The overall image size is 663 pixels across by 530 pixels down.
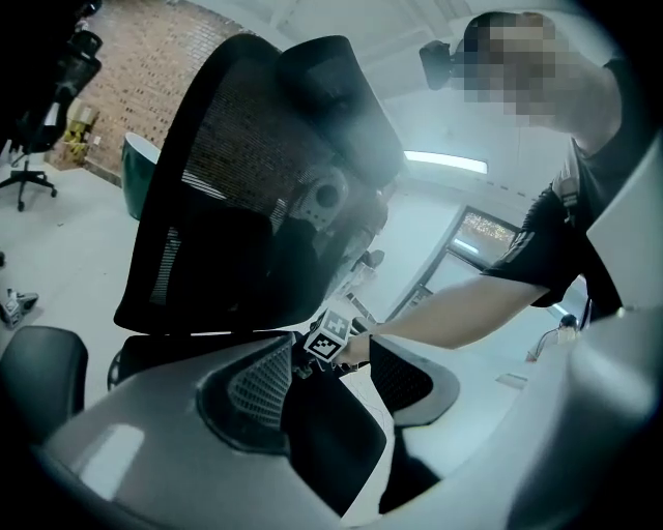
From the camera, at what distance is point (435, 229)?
2243mm

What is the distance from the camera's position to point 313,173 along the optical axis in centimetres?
28.6

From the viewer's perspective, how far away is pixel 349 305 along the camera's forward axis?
103.96 inches

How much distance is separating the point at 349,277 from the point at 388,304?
800 mm

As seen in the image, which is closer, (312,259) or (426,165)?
(312,259)

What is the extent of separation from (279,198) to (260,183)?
4.3cm

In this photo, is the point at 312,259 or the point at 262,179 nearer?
the point at 262,179

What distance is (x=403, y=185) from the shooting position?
282.0 centimetres

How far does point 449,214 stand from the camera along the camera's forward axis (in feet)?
7.007

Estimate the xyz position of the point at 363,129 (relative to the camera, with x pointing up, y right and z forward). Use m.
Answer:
(0.284, 0.066, 0.271)

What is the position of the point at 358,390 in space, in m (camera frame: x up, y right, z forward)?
(-1.020, 0.214, 1.034)

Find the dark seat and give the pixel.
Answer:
[332,445]

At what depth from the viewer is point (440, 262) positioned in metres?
2.334

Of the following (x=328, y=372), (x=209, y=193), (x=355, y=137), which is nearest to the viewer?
(x=209, y=193)

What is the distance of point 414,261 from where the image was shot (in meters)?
2.354

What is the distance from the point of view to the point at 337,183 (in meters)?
0.334

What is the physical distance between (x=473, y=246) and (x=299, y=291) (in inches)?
112.41

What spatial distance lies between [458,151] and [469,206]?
100.8 cm
